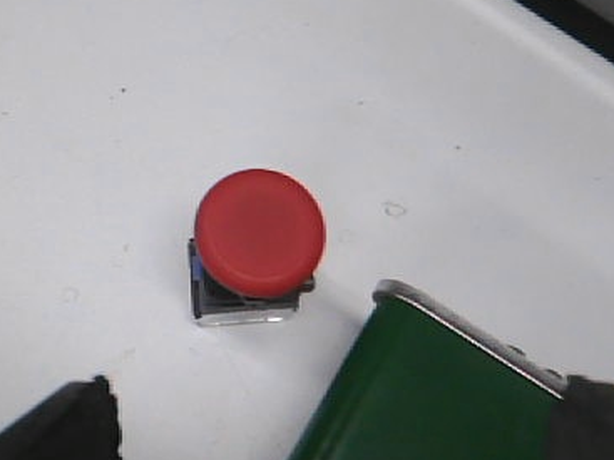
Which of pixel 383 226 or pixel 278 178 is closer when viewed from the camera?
pixel 278 178

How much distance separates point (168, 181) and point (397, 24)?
0.395ft

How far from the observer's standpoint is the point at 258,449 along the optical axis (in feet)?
0.951

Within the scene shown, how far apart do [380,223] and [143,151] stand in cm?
9.6

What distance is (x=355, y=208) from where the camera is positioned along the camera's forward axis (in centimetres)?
32.3

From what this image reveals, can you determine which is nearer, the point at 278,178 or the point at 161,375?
the point at 278,178

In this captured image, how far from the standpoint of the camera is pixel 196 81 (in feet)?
1.075

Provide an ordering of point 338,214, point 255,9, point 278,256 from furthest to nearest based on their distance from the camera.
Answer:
point 255,9, point 338,214, point 278,256

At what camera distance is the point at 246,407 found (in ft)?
0.964

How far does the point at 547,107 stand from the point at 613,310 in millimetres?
90

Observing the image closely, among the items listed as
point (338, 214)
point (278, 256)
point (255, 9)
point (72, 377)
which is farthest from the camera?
point (255, 9)

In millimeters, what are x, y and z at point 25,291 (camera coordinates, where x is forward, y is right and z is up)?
(293, -99, -22)

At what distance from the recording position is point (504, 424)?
0.773 ft

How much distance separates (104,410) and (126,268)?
0.623 ft

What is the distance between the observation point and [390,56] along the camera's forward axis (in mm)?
345

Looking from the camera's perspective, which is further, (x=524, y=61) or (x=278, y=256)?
(x=524, y=61)

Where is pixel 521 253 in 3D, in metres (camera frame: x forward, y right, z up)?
(0.329, 0.087, -0.009)

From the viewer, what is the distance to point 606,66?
1.192 ft

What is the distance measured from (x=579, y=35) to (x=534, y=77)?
3.2 centimetres

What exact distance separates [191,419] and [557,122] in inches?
7.70

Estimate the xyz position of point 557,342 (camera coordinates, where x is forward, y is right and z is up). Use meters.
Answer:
(0.320, 0.099, -0.044)

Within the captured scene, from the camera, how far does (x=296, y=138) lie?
328mm

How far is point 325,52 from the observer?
1.119ft
